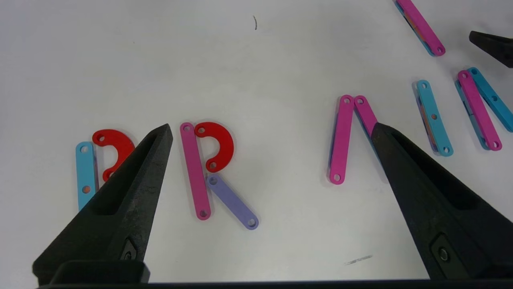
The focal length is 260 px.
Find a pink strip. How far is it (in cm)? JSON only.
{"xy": [191, 151], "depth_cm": 34.1}
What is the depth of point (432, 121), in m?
0.378
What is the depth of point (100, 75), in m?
0.371
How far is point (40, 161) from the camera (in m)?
0.329
